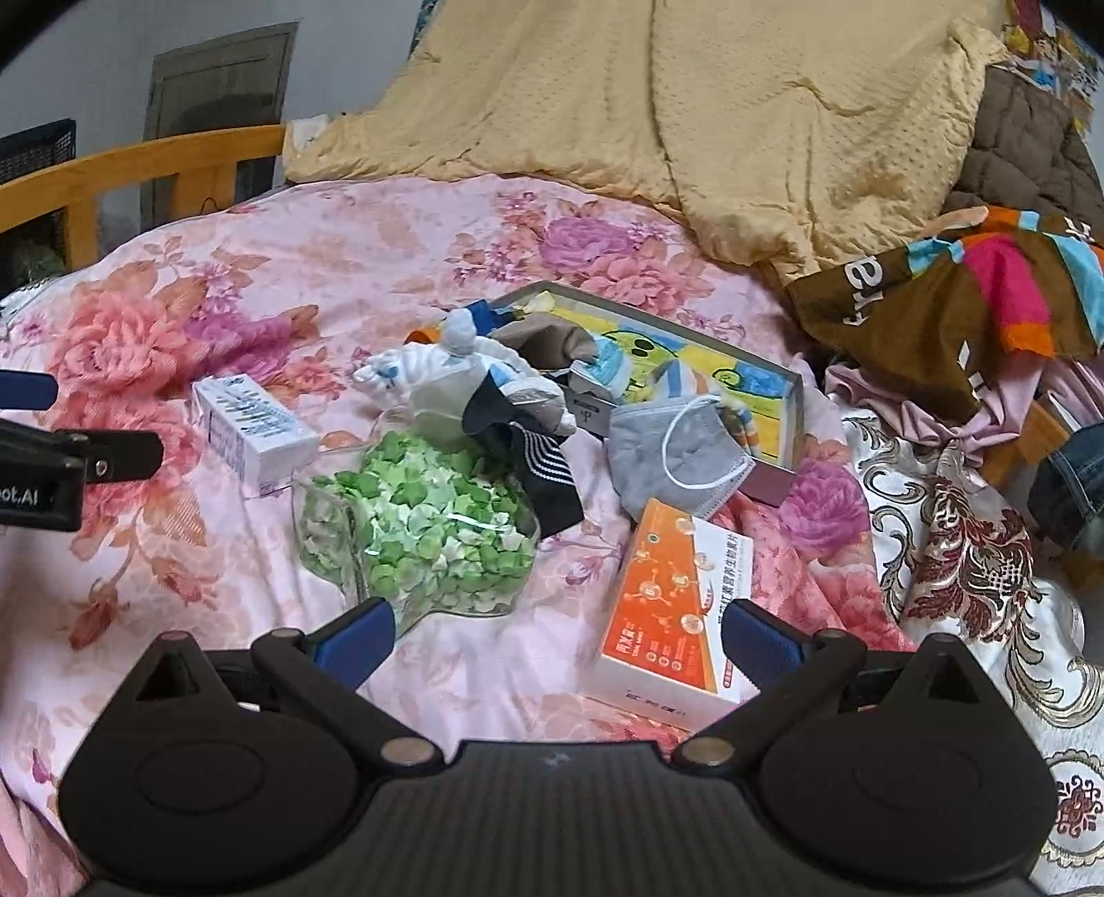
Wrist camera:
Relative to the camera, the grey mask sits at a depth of 341 mm.
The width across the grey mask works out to 101 mm.
